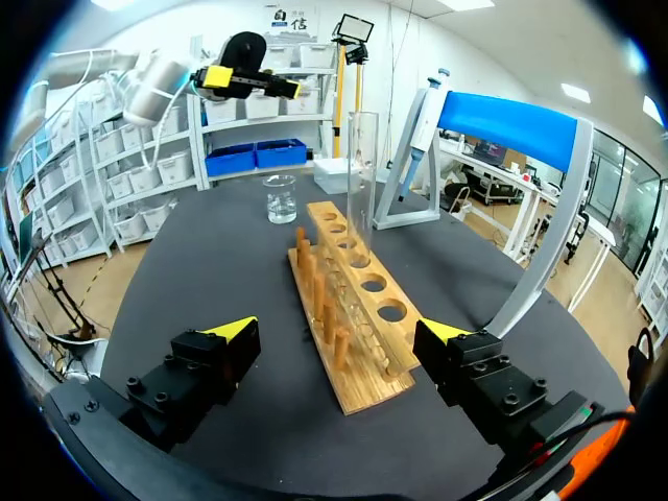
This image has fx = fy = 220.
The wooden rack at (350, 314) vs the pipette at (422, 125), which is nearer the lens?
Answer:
The wooden rack
